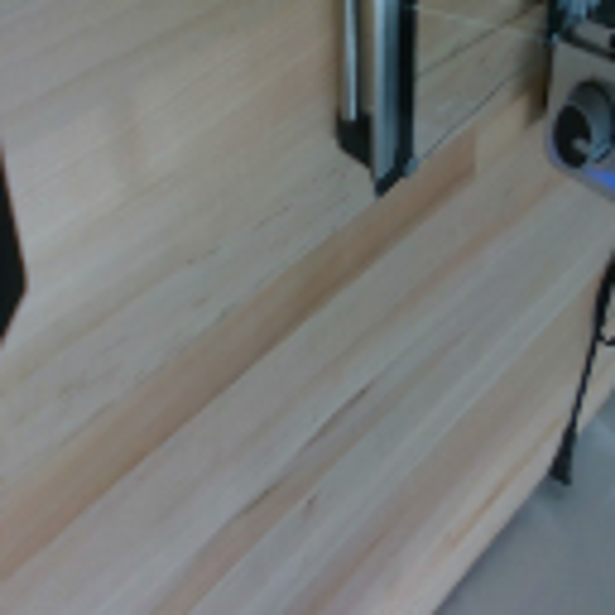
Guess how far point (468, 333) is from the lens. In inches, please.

20.0 inches

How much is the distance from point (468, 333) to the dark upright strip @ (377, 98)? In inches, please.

9.9 inches

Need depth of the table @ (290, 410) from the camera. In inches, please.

15.3 inches

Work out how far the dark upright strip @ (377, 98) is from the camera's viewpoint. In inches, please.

11.8 inches

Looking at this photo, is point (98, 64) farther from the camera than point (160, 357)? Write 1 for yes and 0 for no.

0

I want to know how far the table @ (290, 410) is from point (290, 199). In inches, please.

4.4 inches

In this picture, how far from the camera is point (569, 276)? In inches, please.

23.2 inches

